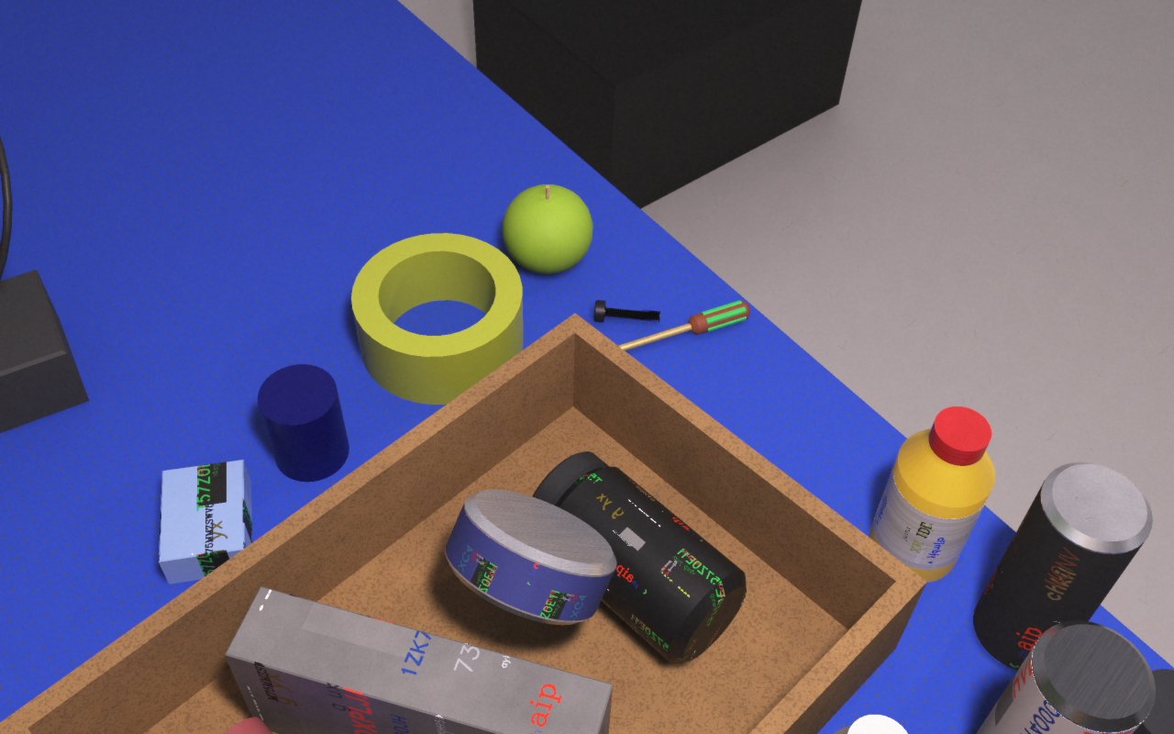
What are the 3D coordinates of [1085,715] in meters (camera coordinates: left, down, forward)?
(-0.213, 0.149, 0.517)

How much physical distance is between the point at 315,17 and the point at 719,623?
2.220ft

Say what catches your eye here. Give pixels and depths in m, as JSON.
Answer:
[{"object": "cylinder", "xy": [304, 422], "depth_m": 0.703}, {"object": "jar", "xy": [650, 558], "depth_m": 0.642}]

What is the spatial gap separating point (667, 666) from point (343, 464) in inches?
9.40

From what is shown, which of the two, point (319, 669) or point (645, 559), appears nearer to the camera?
point (319, 669)

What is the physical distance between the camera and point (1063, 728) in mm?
527

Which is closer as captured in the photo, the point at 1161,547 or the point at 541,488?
the point at 541,488

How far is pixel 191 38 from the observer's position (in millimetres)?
1038

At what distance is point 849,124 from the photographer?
2.254 metres

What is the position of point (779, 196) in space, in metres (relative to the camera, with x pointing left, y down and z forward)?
(-0.337, -0.298, 2.120)

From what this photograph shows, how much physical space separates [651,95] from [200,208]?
3.681ft

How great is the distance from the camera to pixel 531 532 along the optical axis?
604 millimetres

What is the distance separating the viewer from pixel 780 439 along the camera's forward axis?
0.775 metres

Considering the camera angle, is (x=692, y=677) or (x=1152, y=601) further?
(x=1152, y=601)

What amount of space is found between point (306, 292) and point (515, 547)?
34.1cm

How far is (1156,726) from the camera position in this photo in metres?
0.573

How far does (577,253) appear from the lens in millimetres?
838

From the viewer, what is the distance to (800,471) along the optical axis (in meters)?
0.760
